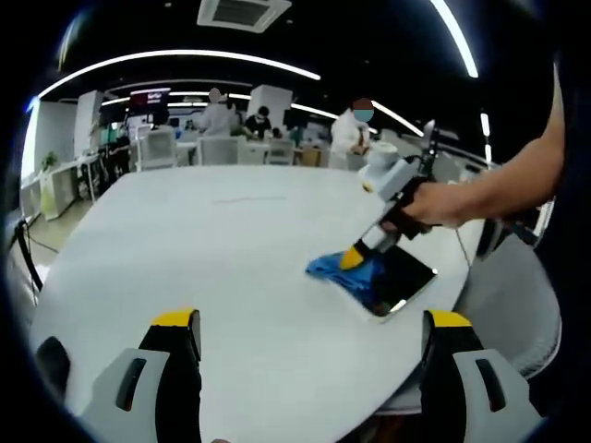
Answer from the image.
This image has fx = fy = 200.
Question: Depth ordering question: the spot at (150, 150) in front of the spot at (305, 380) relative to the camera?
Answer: No

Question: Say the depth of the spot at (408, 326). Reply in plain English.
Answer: That's 23.4 centimeters.

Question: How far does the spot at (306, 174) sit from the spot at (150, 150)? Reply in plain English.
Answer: About 181.6 centimeters apart.

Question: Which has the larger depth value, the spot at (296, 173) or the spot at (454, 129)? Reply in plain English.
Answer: The spot at (454, 129) is more distant.

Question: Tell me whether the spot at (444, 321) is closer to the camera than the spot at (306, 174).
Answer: Yes

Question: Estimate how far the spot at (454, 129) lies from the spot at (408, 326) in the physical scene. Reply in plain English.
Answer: That's roughly 586.8 centimeters.

